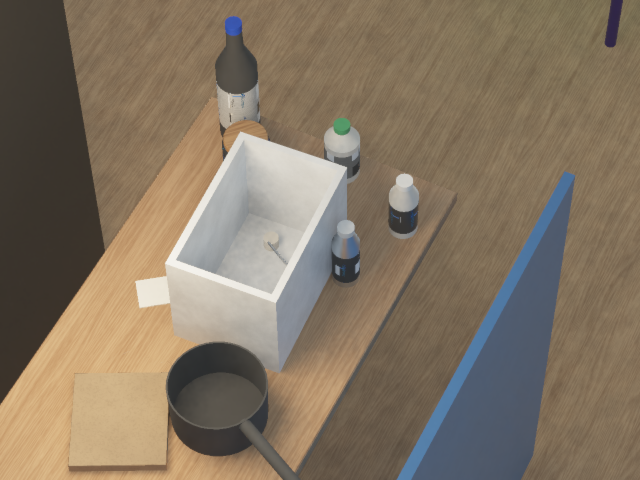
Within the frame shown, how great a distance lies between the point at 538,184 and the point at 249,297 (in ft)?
5.124

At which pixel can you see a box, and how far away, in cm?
(119, 422), 346.3 cm

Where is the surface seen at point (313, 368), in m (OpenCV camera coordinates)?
(-0.011, 0.221, 3.543)

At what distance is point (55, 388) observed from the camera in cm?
352.6

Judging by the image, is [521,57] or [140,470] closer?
[140,470]

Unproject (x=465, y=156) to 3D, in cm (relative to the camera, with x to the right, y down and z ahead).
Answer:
(34.2, -19.6, 484.3)

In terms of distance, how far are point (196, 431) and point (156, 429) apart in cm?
9.8

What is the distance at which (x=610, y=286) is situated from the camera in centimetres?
462.8

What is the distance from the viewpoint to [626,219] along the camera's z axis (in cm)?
473.4

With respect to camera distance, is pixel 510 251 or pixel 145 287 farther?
pixel 510 251

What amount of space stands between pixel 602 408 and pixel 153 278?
1.239 meters

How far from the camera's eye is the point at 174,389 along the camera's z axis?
3481 mm

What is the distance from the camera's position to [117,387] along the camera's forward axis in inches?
137.88

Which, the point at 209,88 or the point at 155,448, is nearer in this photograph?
the point at 155,448

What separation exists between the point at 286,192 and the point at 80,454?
591mm

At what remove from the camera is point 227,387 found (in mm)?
3519

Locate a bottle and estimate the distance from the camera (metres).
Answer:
(403,208), 3.622 metres

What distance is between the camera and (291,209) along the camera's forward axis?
3.664 m

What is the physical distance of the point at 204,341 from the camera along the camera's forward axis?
355.8 cm
